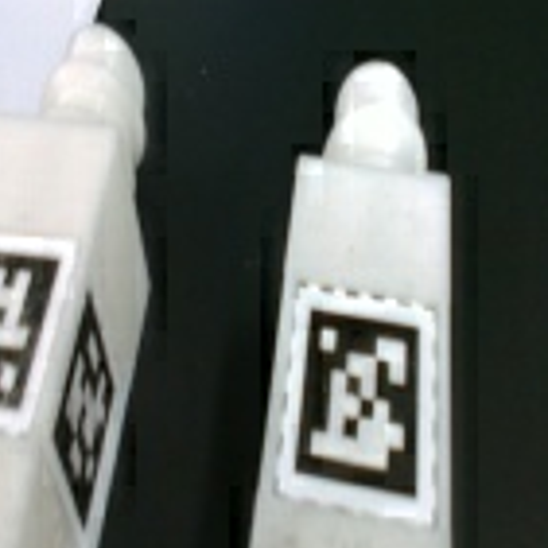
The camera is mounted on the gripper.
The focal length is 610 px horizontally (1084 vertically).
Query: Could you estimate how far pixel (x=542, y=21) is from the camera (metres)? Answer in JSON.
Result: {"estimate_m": 0.188}
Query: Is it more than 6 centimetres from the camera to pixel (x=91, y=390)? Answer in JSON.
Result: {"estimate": true}
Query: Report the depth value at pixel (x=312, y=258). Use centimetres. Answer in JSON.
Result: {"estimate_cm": 11.3}
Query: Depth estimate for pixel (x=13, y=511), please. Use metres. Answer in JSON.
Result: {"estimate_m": 0.097}
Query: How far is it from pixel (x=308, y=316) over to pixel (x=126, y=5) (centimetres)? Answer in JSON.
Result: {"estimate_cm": 11.6}
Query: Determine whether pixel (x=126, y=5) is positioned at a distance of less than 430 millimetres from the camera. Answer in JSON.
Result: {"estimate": true}
